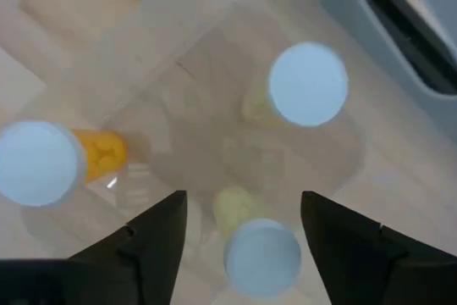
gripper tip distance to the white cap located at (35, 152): 7.6 cm.
